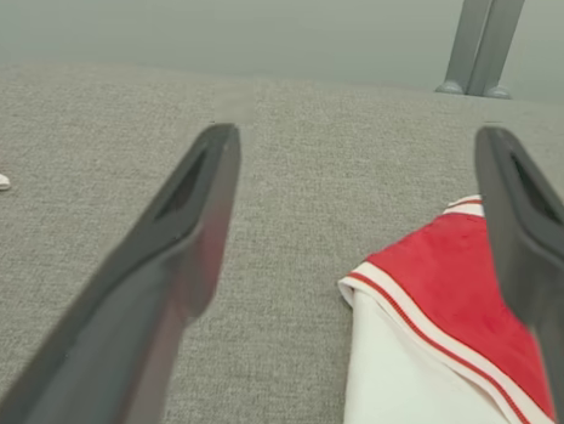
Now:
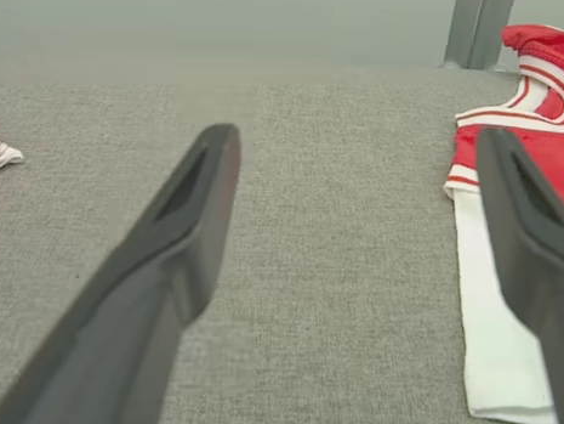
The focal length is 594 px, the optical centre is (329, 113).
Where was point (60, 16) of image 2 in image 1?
[54, 21]
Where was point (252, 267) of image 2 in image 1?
[251, 316]
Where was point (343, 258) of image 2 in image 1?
[347, 307]
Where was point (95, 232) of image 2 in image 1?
[83, 271]
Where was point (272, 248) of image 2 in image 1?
[271, 294]
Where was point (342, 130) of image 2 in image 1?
[346, 162]
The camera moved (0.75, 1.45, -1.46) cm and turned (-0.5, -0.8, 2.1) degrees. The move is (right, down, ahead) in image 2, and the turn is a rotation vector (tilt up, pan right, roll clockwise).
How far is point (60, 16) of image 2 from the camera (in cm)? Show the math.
Same point in image 1: (54, 21)
Lens distortion: small
Corrected for the turn = (54, 21) rotated by (0.5, 0.8, -2.1) degrees = (60, 26)
Parallax in y = 26 - 16 = 10 px
Pixels from centre = 26 - 113 = -87 px
Depth = (focal length × move down - pixels from centre × move ahead) / parallax = (594 × 1.45 - (-87) × (-1.46)) / 10 = (861.3 - 127.02) / 10 = 734.28 / 10 = 73.4 cm
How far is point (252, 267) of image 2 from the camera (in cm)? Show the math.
Same point in image 1: (251, 316)
Lens distortion: small
Corrected for the turn = (251, 316) rotated by (0.5, 0.8, -2.1) degrees = (267, 312)
Parallax in y = 312 - 267 = 45 px
Pixels from centre = 312 - 113 = 199 px
Depth = (focal length × move down - pixels from centre × move ahead) / parallax = (594 × 1.45 - 199 × (-1.46)) / 45 = (861.3 - (-290.54)) / 45 = 1151.84 / 45 = 25.6 cm
